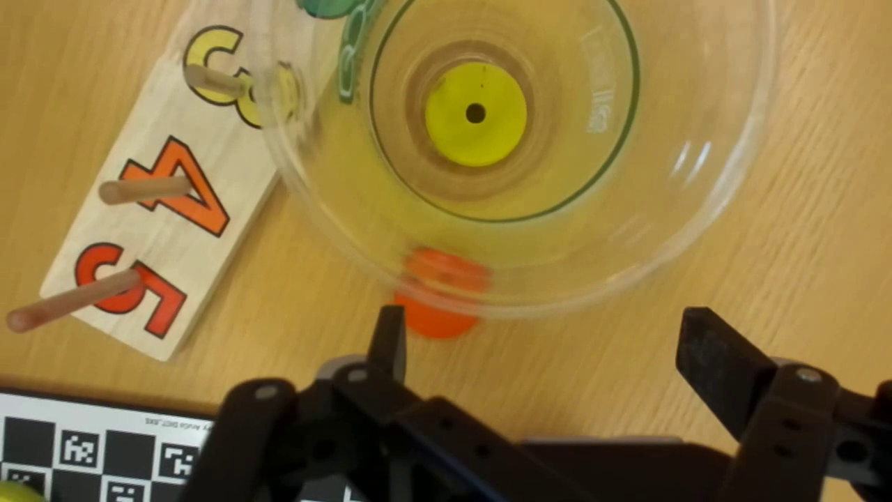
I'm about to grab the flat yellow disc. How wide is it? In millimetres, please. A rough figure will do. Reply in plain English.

The width across the flat yellow disc works out to 37 millimetres.

